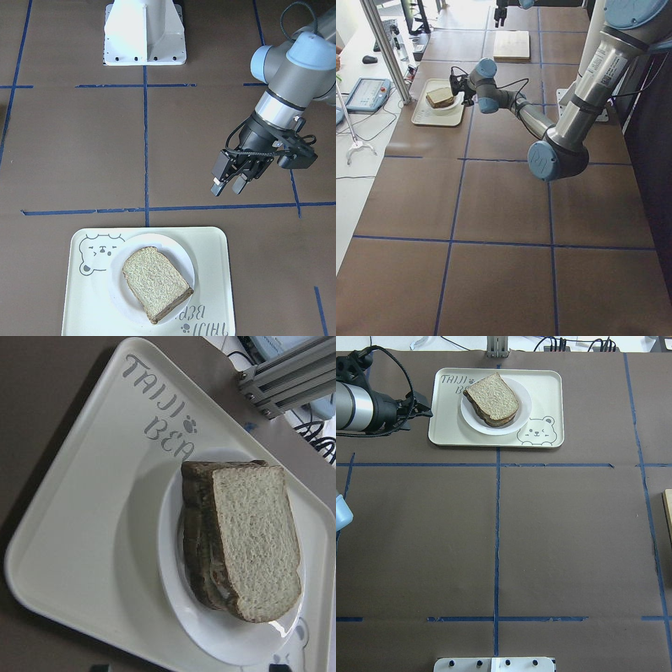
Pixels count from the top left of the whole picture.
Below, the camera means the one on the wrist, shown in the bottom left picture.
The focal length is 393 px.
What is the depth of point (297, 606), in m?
0.41
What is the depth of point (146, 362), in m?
0.39
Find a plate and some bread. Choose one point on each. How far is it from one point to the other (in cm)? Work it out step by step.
Plate: pixel (230, 637), depth ≈ 36.8 cm
Bread: pixel (256, 546), depth ≈ 34.5 cm
Difference across the image ≈ 9.2 cm
Depth difference = 36.8 − 34.5 = 2.3 cm
Straight-line distance = √(difference across the image² + depth difference²) = √(9.2² + 2.3²) = 9.5 cm
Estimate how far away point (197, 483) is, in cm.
33.5
